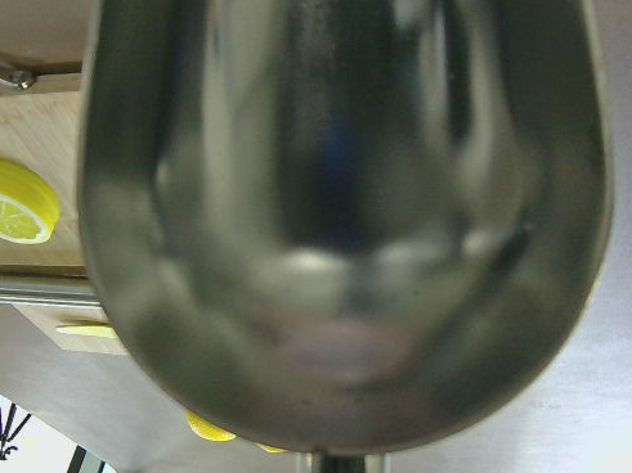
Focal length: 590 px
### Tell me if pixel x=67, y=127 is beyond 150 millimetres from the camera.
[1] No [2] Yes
2

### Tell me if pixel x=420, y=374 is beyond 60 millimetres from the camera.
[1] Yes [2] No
1

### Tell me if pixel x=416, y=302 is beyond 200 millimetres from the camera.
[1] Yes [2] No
2

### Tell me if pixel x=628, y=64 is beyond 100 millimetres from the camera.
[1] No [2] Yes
2

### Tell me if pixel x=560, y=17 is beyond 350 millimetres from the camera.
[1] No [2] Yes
1

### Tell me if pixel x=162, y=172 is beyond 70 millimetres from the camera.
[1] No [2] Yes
2

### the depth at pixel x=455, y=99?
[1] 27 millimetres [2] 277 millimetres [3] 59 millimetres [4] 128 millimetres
4

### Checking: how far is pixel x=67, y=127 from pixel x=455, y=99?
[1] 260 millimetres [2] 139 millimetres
1

